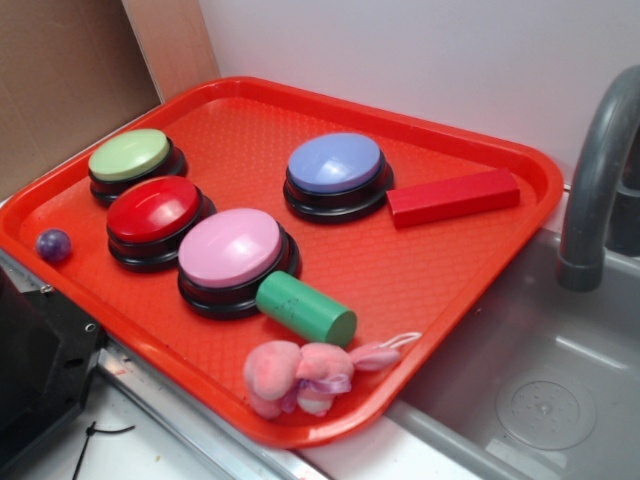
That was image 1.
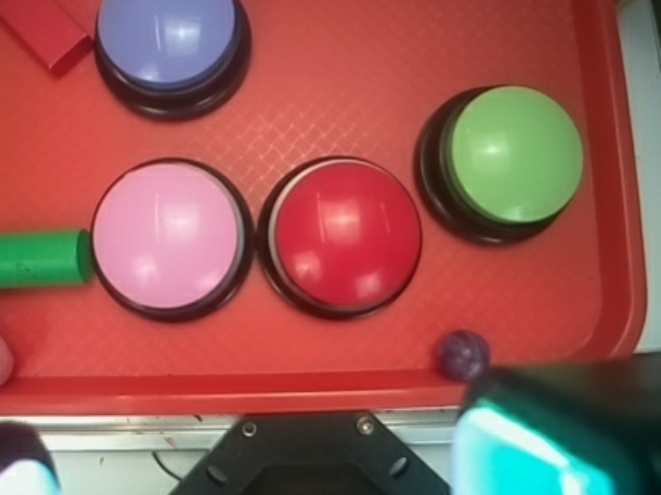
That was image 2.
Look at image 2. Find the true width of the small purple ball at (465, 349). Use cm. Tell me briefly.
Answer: 2.9 centimetres
